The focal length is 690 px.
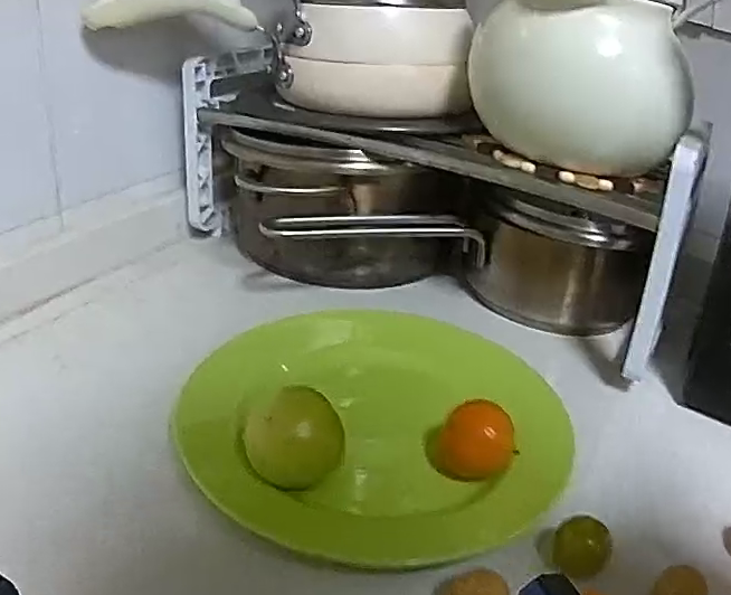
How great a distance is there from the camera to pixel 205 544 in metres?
0.30

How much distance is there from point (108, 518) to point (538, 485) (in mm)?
218

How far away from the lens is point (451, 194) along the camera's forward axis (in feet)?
1.79

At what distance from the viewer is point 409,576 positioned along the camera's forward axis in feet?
0.97

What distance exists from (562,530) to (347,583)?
0.10 meters

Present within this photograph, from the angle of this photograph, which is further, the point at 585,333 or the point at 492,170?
the point at 585,333

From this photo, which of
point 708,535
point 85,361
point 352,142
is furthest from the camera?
point 352,142

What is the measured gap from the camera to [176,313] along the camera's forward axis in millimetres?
499

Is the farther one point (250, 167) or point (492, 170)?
point (250, 167)

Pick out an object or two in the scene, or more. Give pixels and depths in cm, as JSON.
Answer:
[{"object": "white pot", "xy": [581, 77], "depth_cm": 38.8}, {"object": "pot rack", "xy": [433, 161], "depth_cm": 46.0}, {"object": "green plate", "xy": [388, 530], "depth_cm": 30.5}, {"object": "green apple", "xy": [293, 437], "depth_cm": 31.6}]

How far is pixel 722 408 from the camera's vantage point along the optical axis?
1.387 feet

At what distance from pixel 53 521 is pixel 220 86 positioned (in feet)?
1.30

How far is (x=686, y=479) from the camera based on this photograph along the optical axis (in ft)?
1.22

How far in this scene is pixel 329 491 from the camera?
0.34 meters

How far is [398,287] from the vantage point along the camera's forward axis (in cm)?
55.9

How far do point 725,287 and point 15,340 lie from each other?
0.49 metres

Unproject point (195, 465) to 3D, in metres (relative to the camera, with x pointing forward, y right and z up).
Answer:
(0.323, -0.083, -0.082)

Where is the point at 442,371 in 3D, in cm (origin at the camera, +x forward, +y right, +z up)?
(43.9, 4.9, -4.7)
